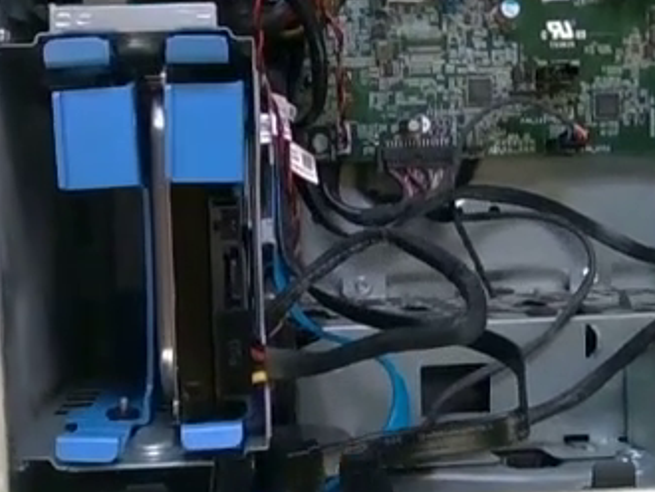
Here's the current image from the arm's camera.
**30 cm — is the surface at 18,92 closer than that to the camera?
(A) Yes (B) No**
A

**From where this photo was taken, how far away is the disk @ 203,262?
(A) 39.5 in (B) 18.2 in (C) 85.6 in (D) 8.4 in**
D

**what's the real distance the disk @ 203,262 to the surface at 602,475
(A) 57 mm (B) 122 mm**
B

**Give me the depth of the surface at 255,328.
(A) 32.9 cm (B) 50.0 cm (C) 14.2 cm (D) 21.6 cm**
D

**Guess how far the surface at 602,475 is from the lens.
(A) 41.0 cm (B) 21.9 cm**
B

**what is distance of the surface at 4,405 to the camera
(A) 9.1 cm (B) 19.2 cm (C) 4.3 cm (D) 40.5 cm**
B

